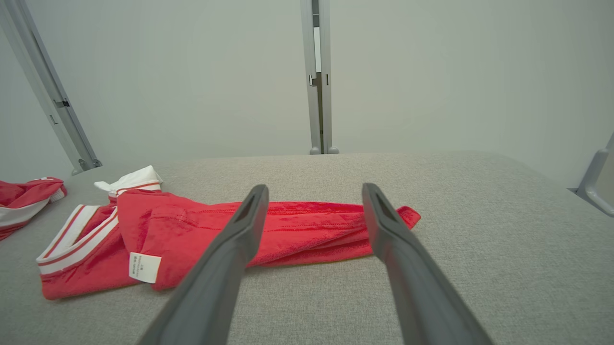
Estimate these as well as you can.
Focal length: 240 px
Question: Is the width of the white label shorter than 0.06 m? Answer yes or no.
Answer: yes

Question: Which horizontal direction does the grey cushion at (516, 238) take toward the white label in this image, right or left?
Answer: left

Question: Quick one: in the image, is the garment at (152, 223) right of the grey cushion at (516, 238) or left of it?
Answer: left

